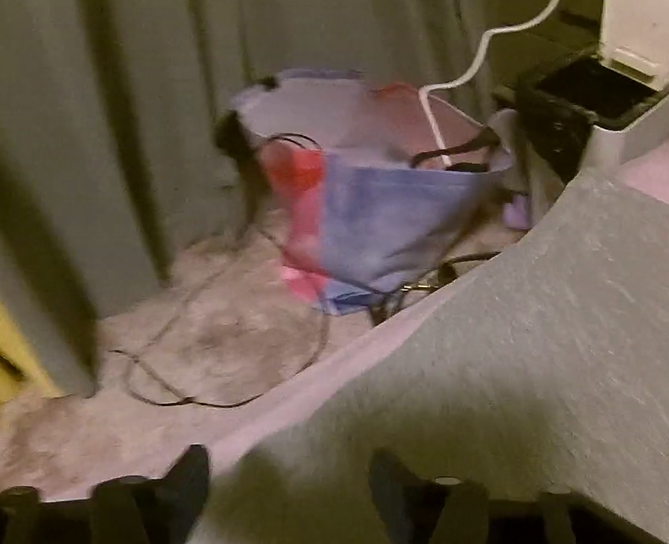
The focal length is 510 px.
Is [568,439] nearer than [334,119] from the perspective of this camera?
Yes

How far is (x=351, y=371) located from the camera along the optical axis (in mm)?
249

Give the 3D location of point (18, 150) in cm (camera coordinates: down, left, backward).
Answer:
(-18.1, 42.4, -58.6)

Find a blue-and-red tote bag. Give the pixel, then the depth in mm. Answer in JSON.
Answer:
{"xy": [370, 201], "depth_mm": 757}

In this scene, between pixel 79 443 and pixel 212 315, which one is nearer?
pixel 79 443

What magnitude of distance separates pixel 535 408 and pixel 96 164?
67.7 centimetres

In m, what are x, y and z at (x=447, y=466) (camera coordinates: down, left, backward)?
(0.078, -0.047, -0.193)

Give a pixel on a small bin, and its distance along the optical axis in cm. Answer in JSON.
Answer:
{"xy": [616, 101], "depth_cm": 62.0}

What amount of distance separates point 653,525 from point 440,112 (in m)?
0.740

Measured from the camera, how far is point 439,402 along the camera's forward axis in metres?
0.218

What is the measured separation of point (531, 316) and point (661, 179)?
174 mm

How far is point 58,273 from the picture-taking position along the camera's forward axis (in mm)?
739

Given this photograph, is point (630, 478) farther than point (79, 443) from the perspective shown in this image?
No

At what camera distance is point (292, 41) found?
2.494 ft

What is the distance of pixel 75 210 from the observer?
2.274ft

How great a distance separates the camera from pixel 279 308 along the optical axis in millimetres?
937

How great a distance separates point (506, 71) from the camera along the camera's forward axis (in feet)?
2.822

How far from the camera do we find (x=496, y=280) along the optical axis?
263 mm

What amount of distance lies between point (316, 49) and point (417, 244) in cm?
36.4
